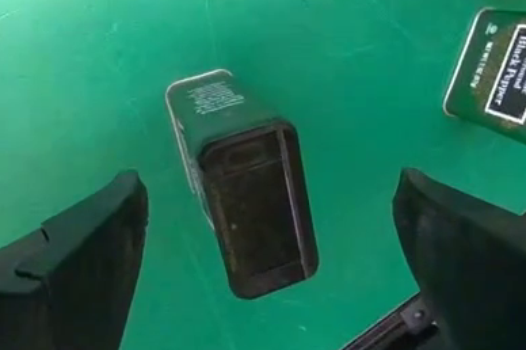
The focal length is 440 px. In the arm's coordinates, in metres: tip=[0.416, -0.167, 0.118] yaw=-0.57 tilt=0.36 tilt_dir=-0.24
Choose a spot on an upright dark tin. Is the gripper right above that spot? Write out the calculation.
Upright dark tin: pixel (246, 183)
Spot straight below the gripper: (239, 165)
Gap right in the picture ≈ 0.002 m
Gap up in the picture ≈ -0.006 m
Picture right, in the arm's axes = (cos(yaw), sin(yaw)) = (cos(-0.57), sin(-0.57)) = (0.842, -0.540)
Picture up, in the arm's axes = (-sin(yaw), cos(yaw)) = (0.540, 0.842)
Move = gap right × picture right + gap up × picture up = 0.002 × (0.842, -0.540) + (-0.006) × (0.540, 0.842) = (-0.002, -0.006) m
Goal = tip + move = (0.416, -0.167) + (-0.002, -0.006) = (0.414, -0.173) m
Length of the move = √((-0.002)² + (-0.006)²) = 0.006 m
Lined up (within 0.02 m)? 0.006 < 0.02, so yes
